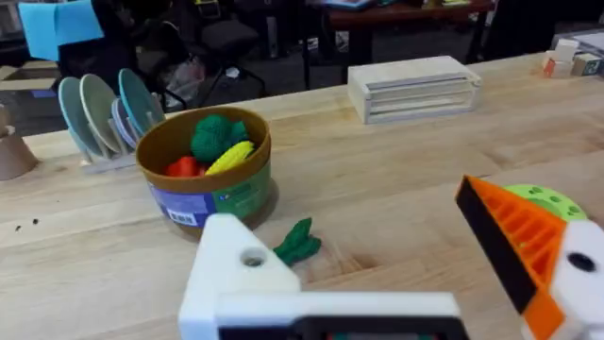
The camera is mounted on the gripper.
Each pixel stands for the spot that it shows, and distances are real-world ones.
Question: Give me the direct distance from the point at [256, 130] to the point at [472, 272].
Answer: ~26.8 cm.

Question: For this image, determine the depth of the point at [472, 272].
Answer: ~32.7 cm.

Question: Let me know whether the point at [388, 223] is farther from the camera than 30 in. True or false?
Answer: False.

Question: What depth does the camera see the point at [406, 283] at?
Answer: ~32.3 cm.

